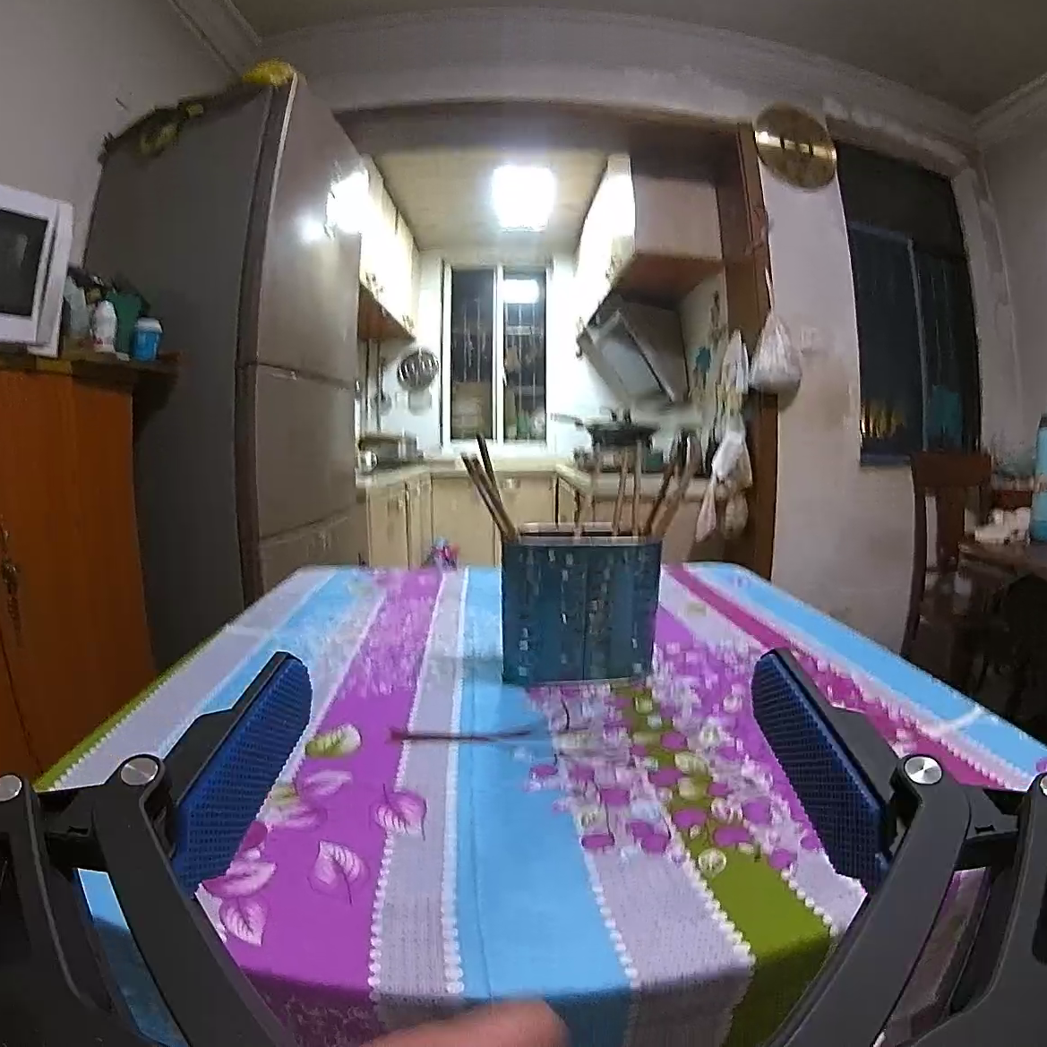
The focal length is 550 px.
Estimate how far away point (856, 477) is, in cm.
170.5
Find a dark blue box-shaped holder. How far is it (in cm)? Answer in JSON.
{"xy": [578, 596], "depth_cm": 48.3}
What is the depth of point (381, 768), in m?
0.350
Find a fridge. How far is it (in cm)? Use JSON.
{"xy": [229, 244], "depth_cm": 94.7}
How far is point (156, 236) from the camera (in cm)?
95.9
